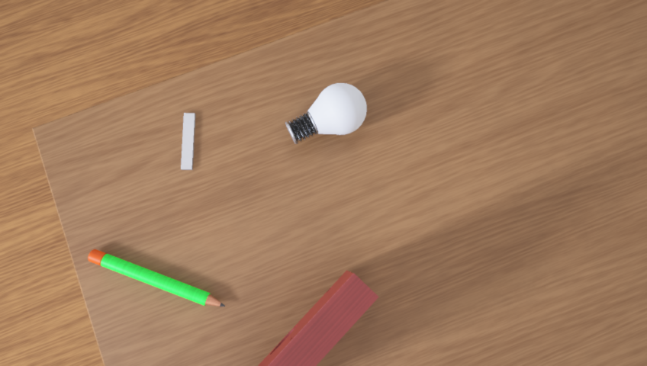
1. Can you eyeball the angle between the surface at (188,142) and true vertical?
88 degrees.
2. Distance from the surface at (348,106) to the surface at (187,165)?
180 mm.
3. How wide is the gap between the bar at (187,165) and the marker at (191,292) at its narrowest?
106 mm.
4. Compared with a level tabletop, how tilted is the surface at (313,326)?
0 degrees.
